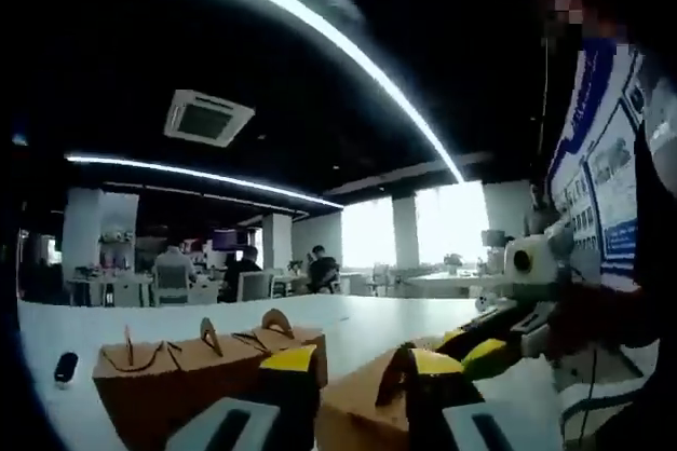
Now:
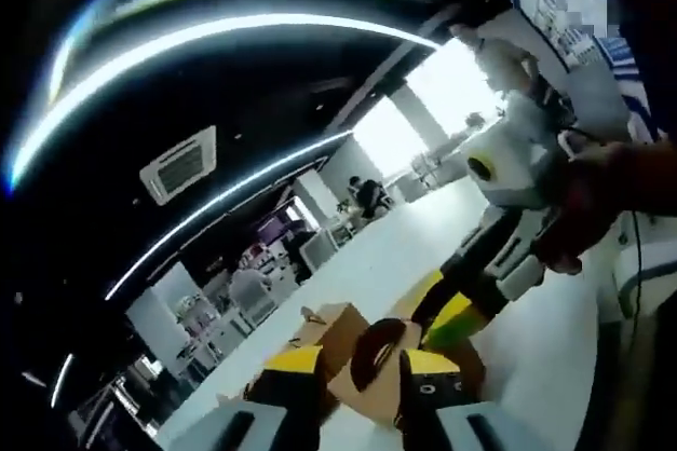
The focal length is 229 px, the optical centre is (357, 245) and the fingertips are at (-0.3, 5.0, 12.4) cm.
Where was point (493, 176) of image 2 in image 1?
[530, 269]
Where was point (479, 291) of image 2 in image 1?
[509, 340]
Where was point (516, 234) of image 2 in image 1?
[534, 312]
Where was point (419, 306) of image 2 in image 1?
[444, 345]
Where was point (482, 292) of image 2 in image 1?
[510, 341]
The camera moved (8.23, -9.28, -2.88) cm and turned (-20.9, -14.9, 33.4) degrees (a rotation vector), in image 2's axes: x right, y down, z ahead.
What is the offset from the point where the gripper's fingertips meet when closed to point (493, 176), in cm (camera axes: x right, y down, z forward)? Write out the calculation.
In image 1: (530, 269)
Lens distortion: too large to triangulate
Estimated depth ~ 14.1 cm
Right of the camera ~ 10.1 cm
Down from the camera ~ -5.1 cm
Offset = (right, down, depth) - fingertips = (10.1, -5.1, 14.1) - (-0.3, 5.0, 12.4) = (10.4, -10.1, 1.7) cm
Would closing now pinch that exact spot? no
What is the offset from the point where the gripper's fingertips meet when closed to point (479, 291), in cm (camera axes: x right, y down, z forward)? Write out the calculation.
In image 1: (509, 340)
Lens distortion: too large to triangulate
Estimated depth ~ 13.5 cm
Right of the camera ~ 8.2 cm
Down from the camera ~ 3.1 cm
Offset = (right, down, depth) - fingertips = (8.2, 3.1, 13.5) - (-0.3, 5.0, 12.4) = (8.5, -1.9, 1.1) cm
Would closing now pinch that exact spot? no
